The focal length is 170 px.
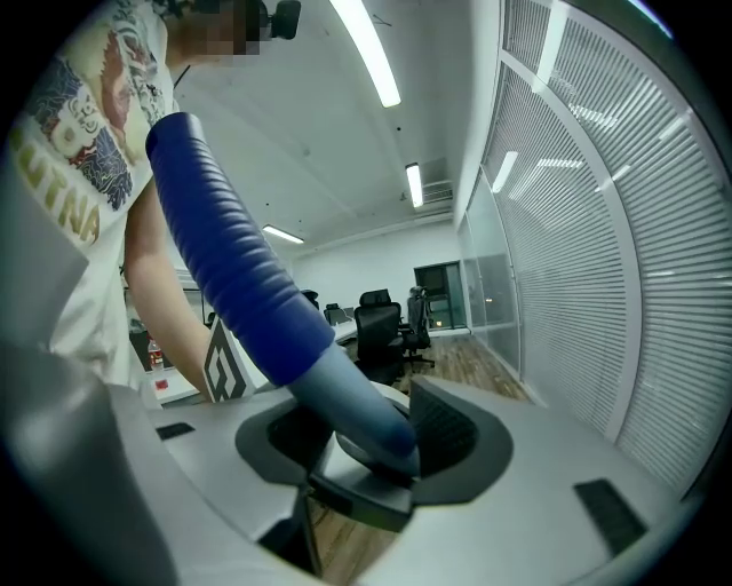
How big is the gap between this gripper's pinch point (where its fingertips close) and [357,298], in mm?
4614

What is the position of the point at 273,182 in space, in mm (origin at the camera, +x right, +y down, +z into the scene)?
(-1827, -2125, 2731)

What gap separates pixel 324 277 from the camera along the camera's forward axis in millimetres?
4972

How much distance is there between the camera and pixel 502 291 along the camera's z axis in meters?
1.776

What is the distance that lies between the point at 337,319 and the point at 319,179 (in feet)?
9.059

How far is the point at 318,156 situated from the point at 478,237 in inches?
116.51

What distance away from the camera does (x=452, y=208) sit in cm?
367.9

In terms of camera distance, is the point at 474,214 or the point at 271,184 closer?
the point at 474,214

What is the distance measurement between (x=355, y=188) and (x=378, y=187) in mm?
521

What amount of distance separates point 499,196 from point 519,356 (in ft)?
5.389

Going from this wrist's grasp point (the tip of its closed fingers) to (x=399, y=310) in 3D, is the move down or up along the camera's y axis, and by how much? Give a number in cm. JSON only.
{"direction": "down", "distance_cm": 12.6}

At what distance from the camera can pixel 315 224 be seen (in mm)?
4551

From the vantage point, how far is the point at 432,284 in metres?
4.377

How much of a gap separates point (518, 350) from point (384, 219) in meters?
4.101

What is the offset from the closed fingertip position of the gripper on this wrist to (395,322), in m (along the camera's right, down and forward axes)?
(0.270, 0.240, 1.622)

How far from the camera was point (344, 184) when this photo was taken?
330.5cm

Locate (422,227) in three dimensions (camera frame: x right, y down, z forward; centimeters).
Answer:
(138.2, -171.8, 421.2)

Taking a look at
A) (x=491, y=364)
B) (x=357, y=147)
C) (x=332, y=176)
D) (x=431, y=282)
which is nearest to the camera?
(x=491, y=364)

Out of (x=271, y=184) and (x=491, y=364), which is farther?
(x=271, y=184)

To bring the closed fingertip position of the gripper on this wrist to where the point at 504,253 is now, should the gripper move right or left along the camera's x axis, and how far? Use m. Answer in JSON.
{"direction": "right", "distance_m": 1.461}

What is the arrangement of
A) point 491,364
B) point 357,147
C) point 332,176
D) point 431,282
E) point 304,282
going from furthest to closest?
point 304,282 > point 431,282 > point 332,176 > point 357,147 > point 491,364

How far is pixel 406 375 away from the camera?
2229mm

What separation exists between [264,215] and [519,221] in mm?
4707

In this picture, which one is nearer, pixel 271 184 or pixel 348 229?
pixel 271 184

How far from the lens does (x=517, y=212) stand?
3.707ft

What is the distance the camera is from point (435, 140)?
7.885 feet

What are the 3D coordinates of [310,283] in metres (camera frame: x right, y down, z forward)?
(-1.792, -0.308, 5.103)
